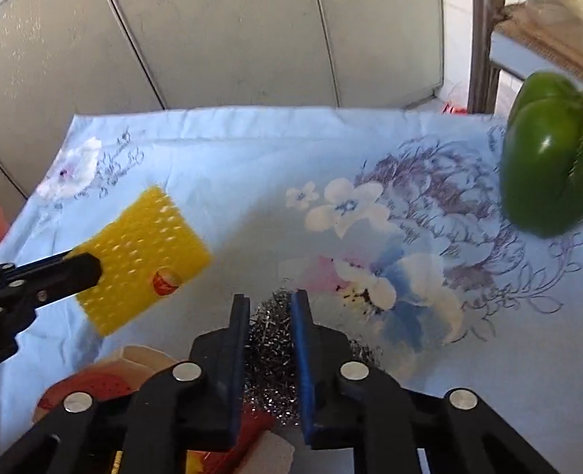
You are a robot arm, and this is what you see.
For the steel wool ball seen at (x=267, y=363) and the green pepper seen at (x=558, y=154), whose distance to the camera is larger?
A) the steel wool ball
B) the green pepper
B
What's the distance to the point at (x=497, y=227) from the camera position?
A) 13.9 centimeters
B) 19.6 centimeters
B
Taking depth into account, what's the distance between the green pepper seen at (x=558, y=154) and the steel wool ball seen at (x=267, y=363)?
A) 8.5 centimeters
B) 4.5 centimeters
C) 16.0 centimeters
C
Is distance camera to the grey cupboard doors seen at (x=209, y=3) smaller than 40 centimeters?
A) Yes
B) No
B
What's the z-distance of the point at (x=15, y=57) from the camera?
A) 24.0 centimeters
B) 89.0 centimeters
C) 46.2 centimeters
C
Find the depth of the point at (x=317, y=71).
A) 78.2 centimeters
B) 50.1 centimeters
A
